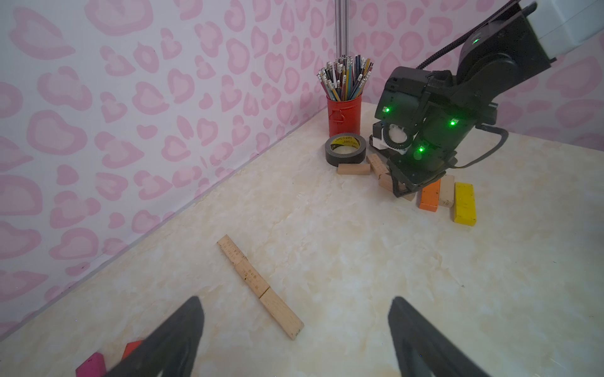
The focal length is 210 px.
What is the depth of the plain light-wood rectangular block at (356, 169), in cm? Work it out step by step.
Physical size ≈ 7.6 cm
Edge pixels: (337, 169), (370, 169)
Size in pixels = 370 − 337 = 33 px
Distance from the camera = focal length × physical size / size in pixels = 210 × 7.6 / 33 = 48.4 cm
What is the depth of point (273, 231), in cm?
44.1
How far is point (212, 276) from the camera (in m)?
0.396
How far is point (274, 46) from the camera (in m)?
0.585
